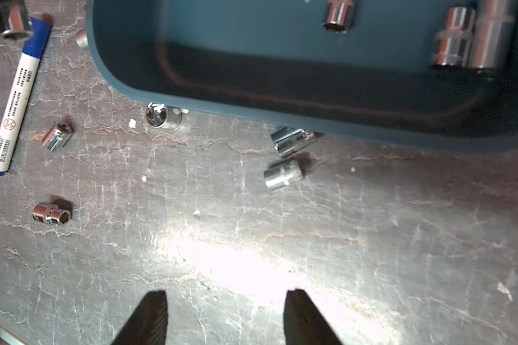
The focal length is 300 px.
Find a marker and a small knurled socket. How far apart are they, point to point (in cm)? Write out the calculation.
Marker: pixel (40, 33), depth ≈ 27.5 cm
Small knurled socket: pixel (49, 213), depth ≈ 26.1 cm
Offset in the image plane ≈ 15.1 cm
Depth offset = 27.5 - 26.1 = 1.4 cm
Total distance = √(offset in the image plane² + depth offset²) = √(15.1² + 1.4²) = 15.2 cm
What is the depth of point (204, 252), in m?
0.226
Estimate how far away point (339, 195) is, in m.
0.195
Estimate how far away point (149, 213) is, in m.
0.243
